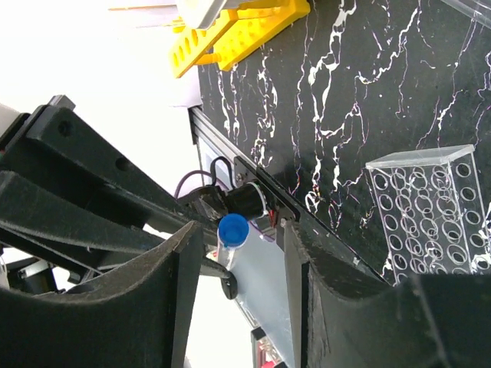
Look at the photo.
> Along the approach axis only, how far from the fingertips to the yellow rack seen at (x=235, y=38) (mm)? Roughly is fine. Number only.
371
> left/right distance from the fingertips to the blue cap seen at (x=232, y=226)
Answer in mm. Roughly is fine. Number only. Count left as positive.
3
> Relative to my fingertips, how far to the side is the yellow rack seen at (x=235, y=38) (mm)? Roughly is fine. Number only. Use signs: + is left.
20
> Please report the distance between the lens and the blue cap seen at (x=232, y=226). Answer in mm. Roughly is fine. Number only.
142
